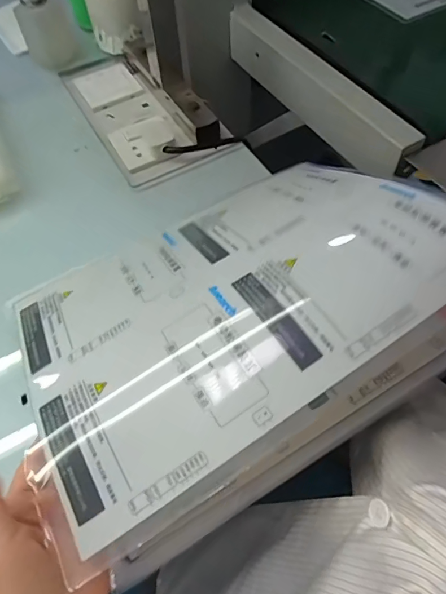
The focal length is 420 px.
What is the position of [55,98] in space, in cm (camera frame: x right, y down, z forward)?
(-26.3, -31.0, 65.7)

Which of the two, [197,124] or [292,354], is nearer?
[292,354]

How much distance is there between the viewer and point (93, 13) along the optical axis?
67.7cm

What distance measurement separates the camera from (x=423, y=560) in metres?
0.25

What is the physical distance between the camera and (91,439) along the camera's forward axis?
0.30 metres

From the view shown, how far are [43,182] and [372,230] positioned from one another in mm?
484

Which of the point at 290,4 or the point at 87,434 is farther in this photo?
the point at 290,4

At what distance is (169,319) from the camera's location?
34.7 cm

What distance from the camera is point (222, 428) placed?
29.0cm

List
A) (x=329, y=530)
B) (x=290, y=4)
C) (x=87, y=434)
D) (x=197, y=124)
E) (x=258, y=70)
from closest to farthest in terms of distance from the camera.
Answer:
(x=87, y=434) < (x=329, y=530) < (x=197, y=124) < (x=258, y=70) < (x=290, y=4)

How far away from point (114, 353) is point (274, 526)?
22.9 centimetres

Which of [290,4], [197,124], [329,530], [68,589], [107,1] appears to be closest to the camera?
[68,589]

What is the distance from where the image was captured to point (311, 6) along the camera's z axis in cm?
85.1

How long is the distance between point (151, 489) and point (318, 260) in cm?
20.8

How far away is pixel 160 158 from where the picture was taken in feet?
1.87

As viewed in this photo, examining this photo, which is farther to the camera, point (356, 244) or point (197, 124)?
point (197, 124)

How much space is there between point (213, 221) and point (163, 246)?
5.9cm

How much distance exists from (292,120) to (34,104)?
1.370 feet

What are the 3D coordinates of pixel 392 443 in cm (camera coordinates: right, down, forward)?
(13.9, 12.0, 34.4)

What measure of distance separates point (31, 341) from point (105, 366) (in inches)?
3.94

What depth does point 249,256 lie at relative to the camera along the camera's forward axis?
36.9 cm

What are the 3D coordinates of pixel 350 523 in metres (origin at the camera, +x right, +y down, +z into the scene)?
(0.099, 0.176, 0.326)

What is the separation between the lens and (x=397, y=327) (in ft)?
0.98
